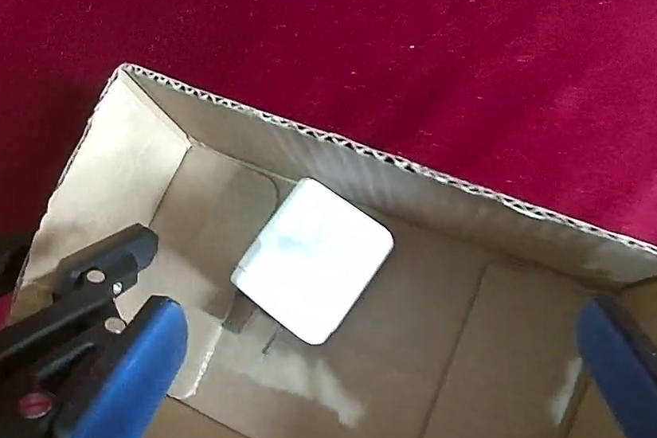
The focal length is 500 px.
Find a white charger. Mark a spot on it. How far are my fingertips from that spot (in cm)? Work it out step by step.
Where the fingertips would meet: pixel (391, 294), depth: about 12.9 cm
White charger: pixel (313, 260), depth: about 17.1 cm
Ahead = object depth - fingertip depth = 17.1 - 12.9 = 4.2 cm
Right of the fingertips: about -2.7 cm
Down from the fingertips: about -0.1 cm
Distance = sqrt(ahead^2 + right^2 + down^2) = sqrt(4.2^2 + (-2.7)^2 + (-0.1)^2) = 5.0 cm
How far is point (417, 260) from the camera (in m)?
0.191
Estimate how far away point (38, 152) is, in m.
0.226
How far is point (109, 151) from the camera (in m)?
0.166
